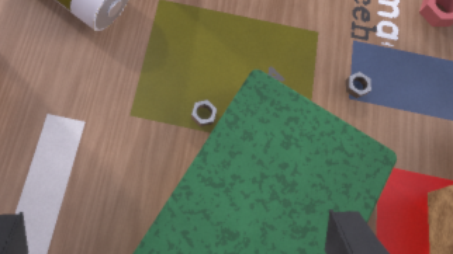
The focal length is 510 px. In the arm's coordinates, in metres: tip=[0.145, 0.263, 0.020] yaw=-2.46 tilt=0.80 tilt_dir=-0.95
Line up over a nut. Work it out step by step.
Nut: at (203, 105)
Spot straight below the gripper: (169, 243)
Error right in the image ~ 0.016 m
Error up in the image ~ 0.058 m
Image right, in the arm's axes = (cos(yaw), sin(yaw)) = (cos(-2.46), sin(-2.46)) = (-0.777, -0.630)
Image up, in the arm's axes = (-sin(yaw), cos(yaw)) = (0.630, -0.777)
Move = error right * image right + error up * image up = 0.016 * (-0.777, -0.630) + 0.058 * (0.630, -0.777) = (0.024, -0.055) m
Target = tip + move = (0.145, 0.263) + (0.024, -0.055) = (0.169, 0.208) m
Distance to move = sqrt(0.024**2 + (-0.055)**2) = 0.060 m
Lined up already (within 0.02 m)? 0.060 >= 0.02, so no
